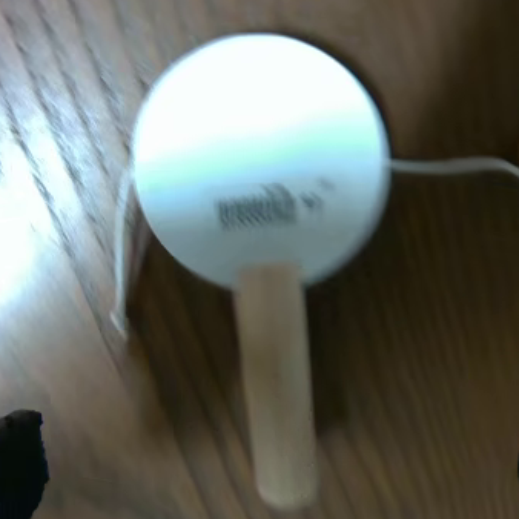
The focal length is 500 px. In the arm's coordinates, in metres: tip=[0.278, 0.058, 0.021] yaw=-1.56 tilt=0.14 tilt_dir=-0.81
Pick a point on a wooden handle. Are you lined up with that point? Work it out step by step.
Wooden handle: at (269, 303)
Where the gripper would land: (263, 383)
Error right in the picture ≈ 0.002 m
Error up in the picture ≈ 0.020 m
Picture right, in the arm's axes = (cos(yaw), sin(yaw)) = (cos(-1.56), sin(-1.56)) = (0.011, -1.000)
Picture up, in the arm's axes = (-sin(yaw), cos(yaw)) = (1.000, 0.011)
Move = error right × picture right + error up × picture up = 0.002 × (0.011, -1.000) + 0.020 × (1.000, 0.011) = (0.020, -0.002) m
New position = tip + move = (0.278, 0.058) + (0.020, -0.002) = (0.298, 0.056) m
Length of the move = √(0.020² + (-0.002)²) = 0.02010 m
Lined up (within 0.02 m)? 0.02010 ≥ 0.02, so no
